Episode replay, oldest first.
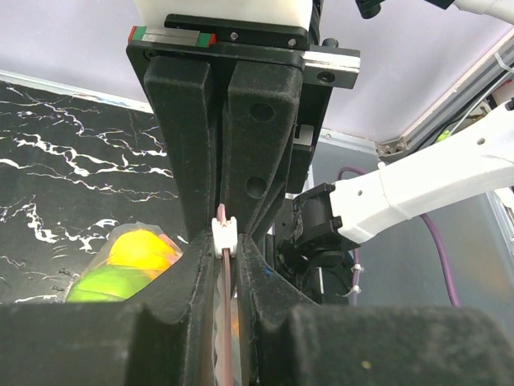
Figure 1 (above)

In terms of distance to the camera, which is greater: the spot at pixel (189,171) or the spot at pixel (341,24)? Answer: The more distant is the spot at pixel (341,24).
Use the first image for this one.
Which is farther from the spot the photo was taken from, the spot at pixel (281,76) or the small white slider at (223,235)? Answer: My answer is the small white slider at (223,235).
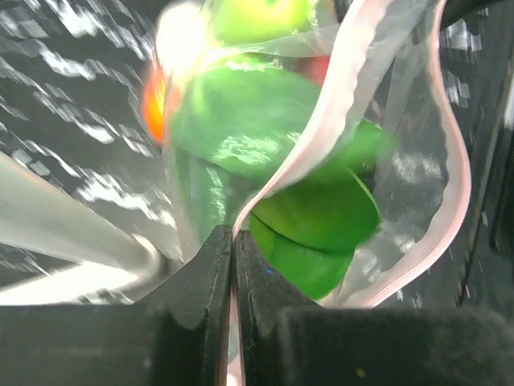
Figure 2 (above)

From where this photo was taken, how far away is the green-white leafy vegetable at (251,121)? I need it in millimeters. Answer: 158 millimetres.
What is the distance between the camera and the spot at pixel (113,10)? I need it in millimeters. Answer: Approximately 415 millimetres.
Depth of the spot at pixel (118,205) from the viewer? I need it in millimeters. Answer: Approximately 367 millimetres.
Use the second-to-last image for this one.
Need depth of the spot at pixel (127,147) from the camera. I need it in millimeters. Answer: Close to 545 millimetres.
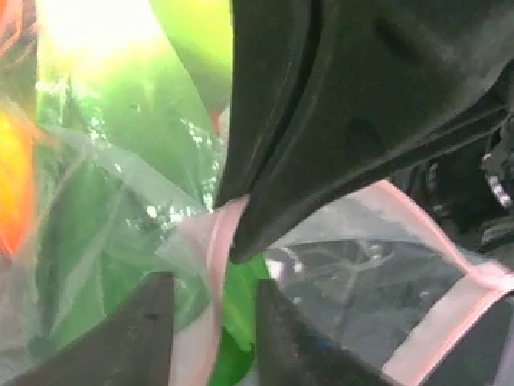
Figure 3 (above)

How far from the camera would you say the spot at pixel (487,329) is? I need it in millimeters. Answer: I'd estimate 451 millimetres.
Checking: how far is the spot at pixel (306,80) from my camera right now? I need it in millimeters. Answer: The depth is 112 millimetres.
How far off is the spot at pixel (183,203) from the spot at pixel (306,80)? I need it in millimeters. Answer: roughly 65 millimetres
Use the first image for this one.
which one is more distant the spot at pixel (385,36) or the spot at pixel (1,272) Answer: The spot at pixel (385,36), I'd say.
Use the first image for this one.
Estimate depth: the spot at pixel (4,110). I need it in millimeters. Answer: The depth is 502 millimetres.
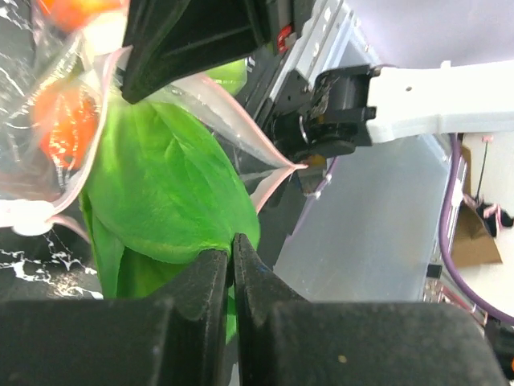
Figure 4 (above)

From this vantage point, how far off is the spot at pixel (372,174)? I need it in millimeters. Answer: 630 millimetres or so.
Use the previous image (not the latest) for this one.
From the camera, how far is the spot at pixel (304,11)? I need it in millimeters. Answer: Around 95 millimetres.
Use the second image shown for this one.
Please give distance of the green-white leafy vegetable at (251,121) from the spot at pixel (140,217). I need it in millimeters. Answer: That's roughly 239 millimetres.
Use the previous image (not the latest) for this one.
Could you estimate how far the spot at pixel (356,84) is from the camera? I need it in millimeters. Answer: Close to 96 millimetres.
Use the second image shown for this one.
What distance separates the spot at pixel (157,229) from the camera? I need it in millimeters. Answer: Roughly 364 millimetres from the viewpoint.
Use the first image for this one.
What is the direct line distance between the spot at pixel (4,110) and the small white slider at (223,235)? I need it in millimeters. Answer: Just about 537 millimetres.
